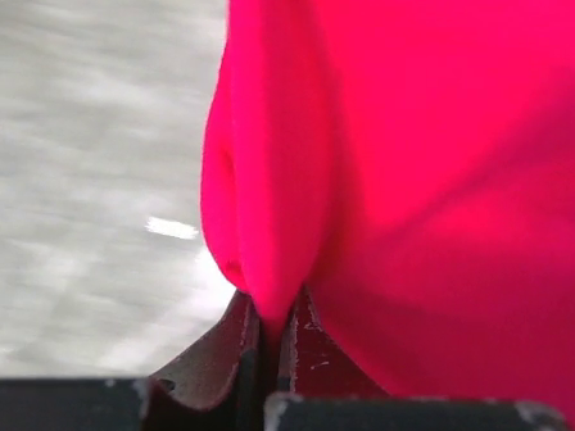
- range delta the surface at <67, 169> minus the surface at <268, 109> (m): 0.064
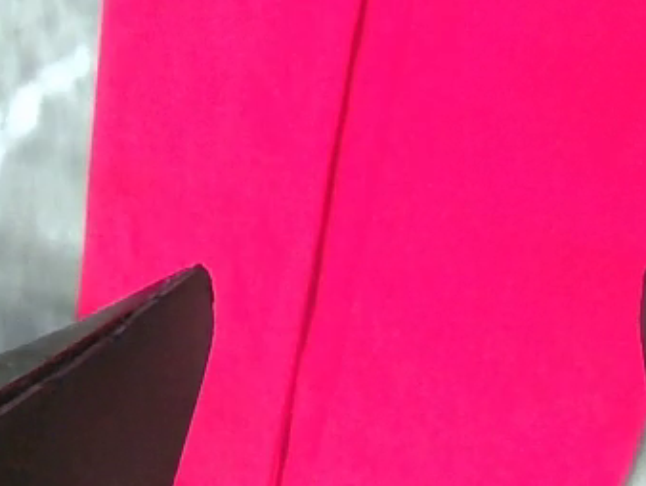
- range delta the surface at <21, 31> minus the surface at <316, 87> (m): 0.058
